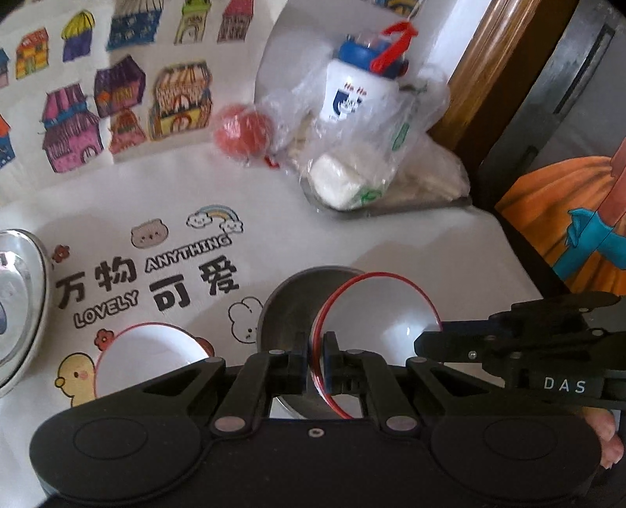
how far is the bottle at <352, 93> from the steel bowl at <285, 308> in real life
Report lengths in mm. 285 millimeters
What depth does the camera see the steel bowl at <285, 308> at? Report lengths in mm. 200 millimeters
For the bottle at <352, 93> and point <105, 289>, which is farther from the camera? The bottle at <352, 93>
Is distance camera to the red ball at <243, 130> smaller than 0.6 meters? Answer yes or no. Yes
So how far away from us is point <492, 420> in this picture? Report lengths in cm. 5.3 centimeters
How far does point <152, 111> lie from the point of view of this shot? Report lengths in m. 0.268 meters
